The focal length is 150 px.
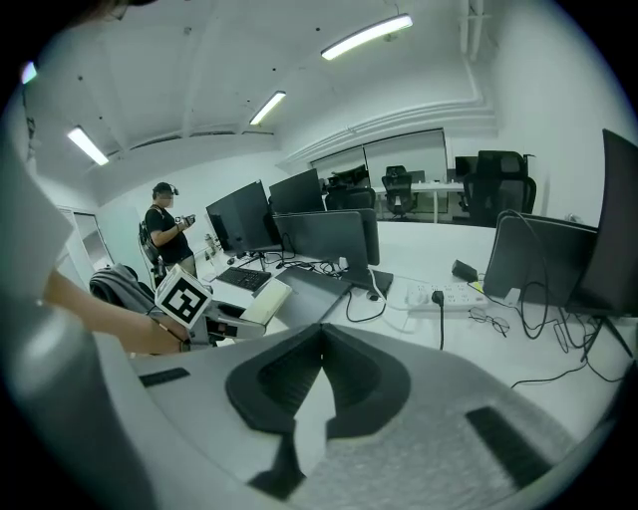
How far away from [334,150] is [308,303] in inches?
168.14

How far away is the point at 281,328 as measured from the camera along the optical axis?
1.488ft

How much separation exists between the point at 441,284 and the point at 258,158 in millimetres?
5150

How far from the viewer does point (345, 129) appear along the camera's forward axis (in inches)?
101.08

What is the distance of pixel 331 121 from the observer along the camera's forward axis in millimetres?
2880

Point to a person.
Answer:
(164, 234)

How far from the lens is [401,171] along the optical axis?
2.13 m

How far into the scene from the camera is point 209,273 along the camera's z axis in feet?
3.38

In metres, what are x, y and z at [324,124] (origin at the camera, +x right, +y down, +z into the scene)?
(0.085, -3.107, 3.031)

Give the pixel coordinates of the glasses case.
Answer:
[261, 299]

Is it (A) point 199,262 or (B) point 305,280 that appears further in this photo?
(A) point 199,262

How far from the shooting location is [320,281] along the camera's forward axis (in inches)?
23.41

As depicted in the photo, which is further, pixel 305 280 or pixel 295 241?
pixel 295 241

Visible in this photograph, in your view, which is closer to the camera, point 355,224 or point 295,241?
point 355,224

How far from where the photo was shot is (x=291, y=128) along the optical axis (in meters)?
3.69

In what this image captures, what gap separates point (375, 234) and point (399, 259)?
19.9 centimetres

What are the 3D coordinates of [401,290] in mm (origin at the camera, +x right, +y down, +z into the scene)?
(276, 136, 474)

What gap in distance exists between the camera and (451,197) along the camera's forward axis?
2.38 metres

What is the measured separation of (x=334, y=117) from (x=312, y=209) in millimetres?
3414
